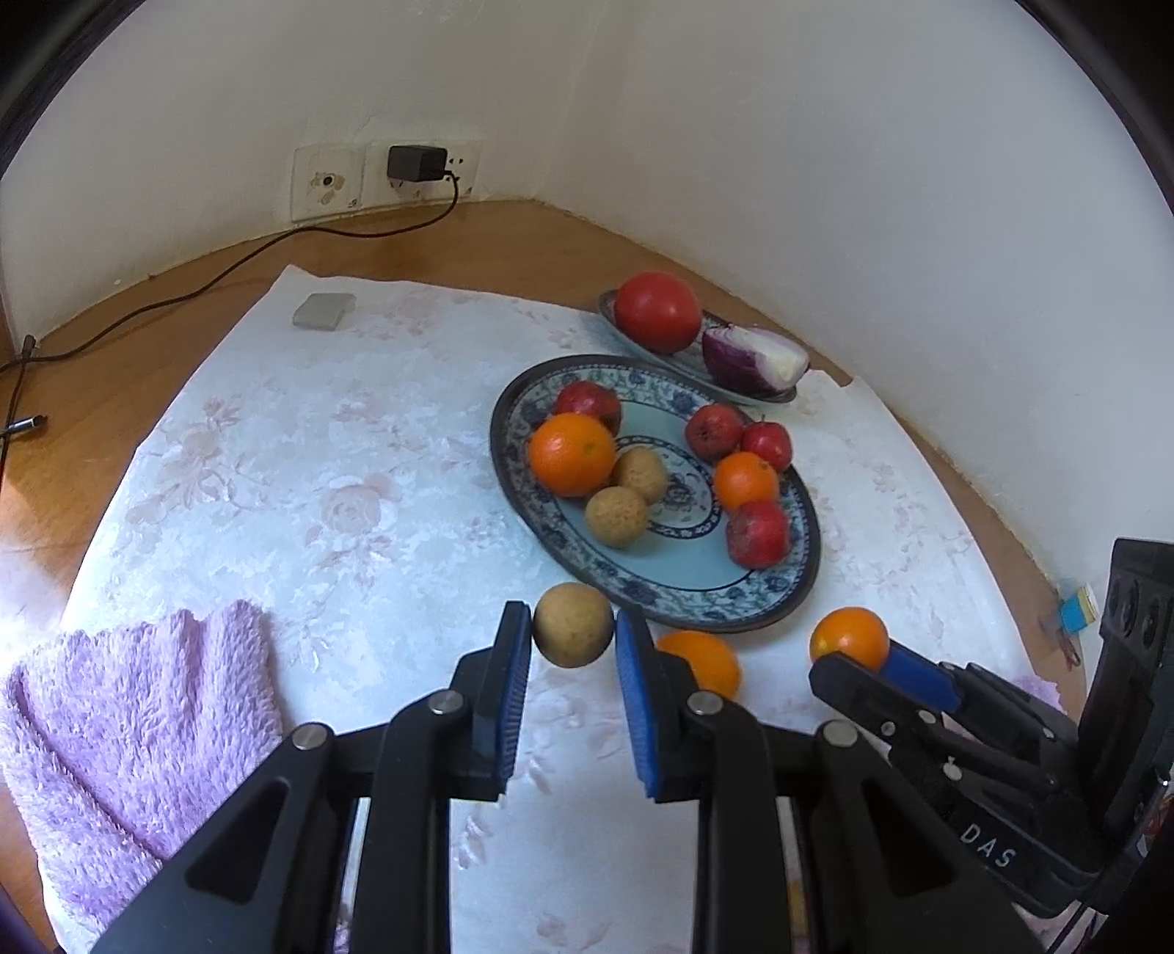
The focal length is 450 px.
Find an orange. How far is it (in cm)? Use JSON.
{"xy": [572, 448], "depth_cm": 17.3}
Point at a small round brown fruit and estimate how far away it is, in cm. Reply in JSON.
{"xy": [572, 614], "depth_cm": 11.5}
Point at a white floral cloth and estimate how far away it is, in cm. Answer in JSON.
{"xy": [315, 475], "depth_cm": 17.0}
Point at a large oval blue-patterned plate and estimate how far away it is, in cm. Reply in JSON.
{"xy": [679, 574], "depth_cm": 18.4}
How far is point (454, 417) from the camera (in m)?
0.21
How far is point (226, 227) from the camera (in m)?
0.29
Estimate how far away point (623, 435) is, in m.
0.24
